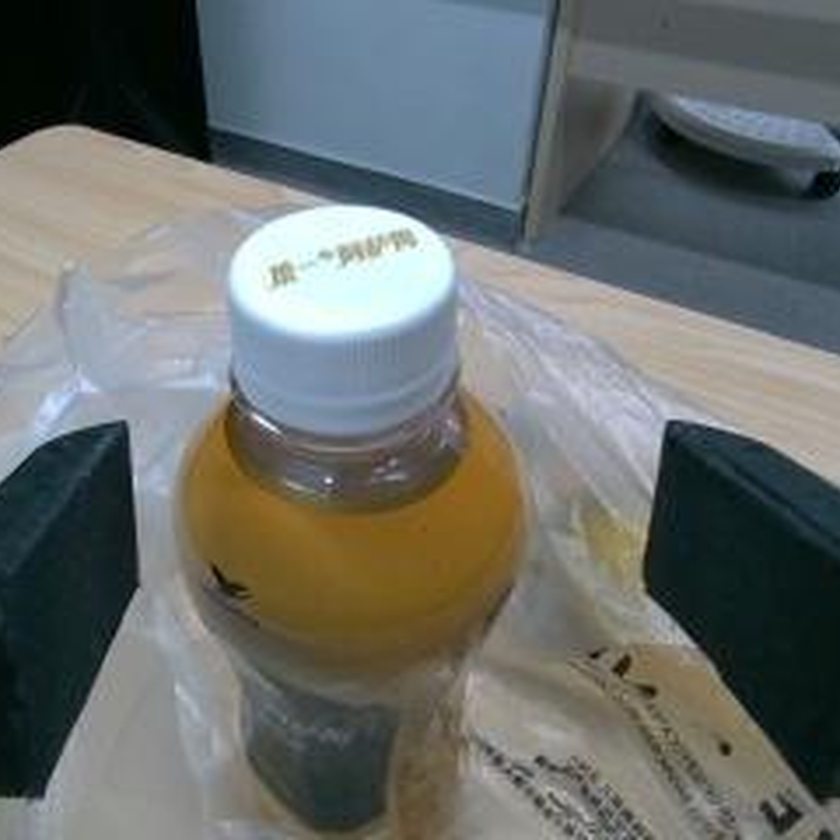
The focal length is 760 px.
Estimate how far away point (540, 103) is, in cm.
126.1
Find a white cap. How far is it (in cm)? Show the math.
Pixel: (341, 295)
Endpoints: (232, 320), (453, 320)
Apparent size = 453 - 232 = 221 px
Physical size: about 2.7 cm
Distance from the camera = focal length * physical size / apparent size = 760 * 2.7 / 221 = 9.3 cm
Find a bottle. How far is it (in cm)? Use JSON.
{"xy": [348, 491], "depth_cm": 10.4}
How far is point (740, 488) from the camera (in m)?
0.08
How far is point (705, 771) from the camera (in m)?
0.20
